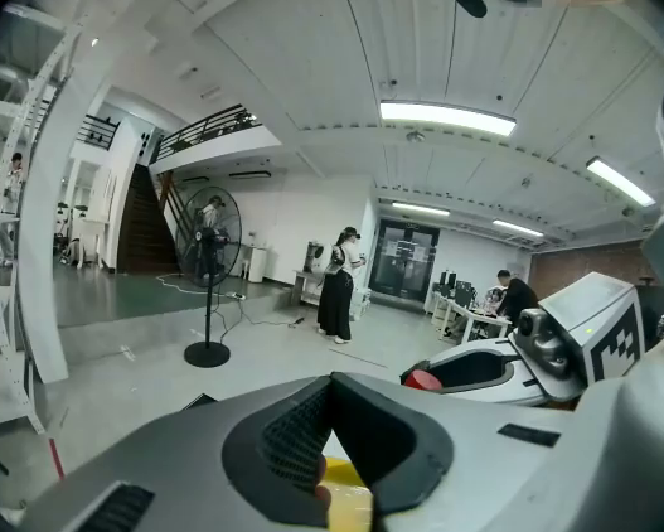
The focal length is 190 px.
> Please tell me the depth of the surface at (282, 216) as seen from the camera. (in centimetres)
411.7
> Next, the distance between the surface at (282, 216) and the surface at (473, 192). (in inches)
157.5
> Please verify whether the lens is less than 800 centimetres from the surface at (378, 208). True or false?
true
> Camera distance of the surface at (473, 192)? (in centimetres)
313.4
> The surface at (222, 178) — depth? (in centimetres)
474.4
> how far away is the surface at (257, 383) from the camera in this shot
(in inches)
53.2
